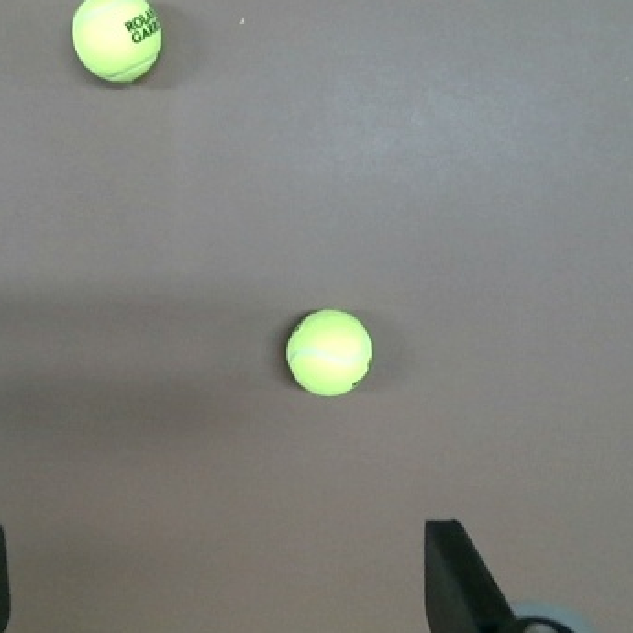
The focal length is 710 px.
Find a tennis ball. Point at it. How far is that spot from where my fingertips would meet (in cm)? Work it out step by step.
Where the fingertips would meet: pixel (216, 534), depth ≈ 16.4 cm
Tennis ball: pixel (114, 24), depth ≈ 52.1 cm
Ahead = object depth - fingertip depth = 52.1 - 16.4 = 35.7 cm
Right of the fingertips ≈ -9.8 cm
Down from the fingertips ≈ -24.5 cm
Total distance = √(ahead² + right² + down²) = √(35.7² + (-9.8)² + (-24.5)²) = 44.4 cm
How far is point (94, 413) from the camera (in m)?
0.619
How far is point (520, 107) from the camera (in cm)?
57.8
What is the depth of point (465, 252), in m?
0.592
